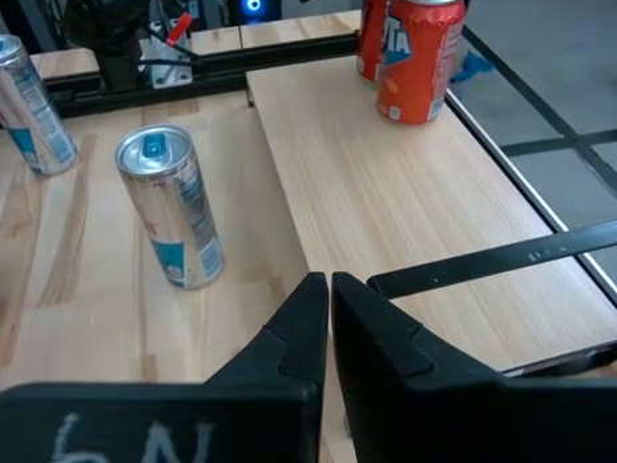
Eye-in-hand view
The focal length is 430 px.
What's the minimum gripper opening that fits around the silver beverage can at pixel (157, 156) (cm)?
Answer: 4.7cm
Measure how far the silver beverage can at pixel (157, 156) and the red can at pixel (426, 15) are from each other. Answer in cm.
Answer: 24.3cm
